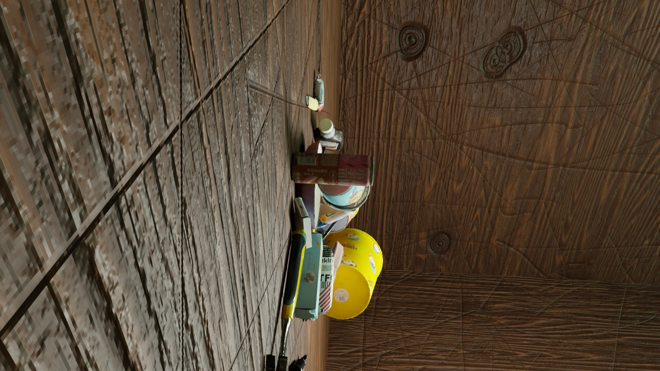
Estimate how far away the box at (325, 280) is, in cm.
112.5
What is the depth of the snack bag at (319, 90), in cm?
122.2
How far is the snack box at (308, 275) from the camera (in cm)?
102.1
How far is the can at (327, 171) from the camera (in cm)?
86.9
